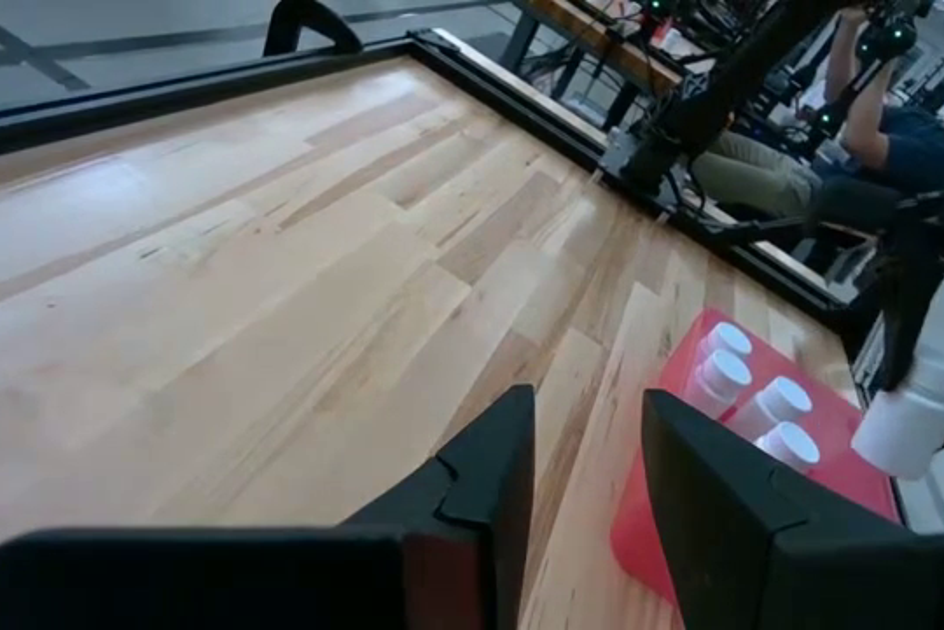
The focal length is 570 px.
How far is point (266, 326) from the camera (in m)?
0.35
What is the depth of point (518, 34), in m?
1.86
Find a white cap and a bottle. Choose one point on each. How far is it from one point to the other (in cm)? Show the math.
White cap: pixel (782, 396), depth ≈ 44.8 cm
Bottle: pixel (717, 384), depth ≈ 43.2 cm
Offset in the image plane ≈ 5.8 cm
Depth offset = 44.8 - 43.2 = 1.6 cm
Total distance = sqrt(offset in the image plane^2 + depth offset^2) = sqrt(5.8^2 + 1.6^2) = 6.0 cm
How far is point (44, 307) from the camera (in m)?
0.29
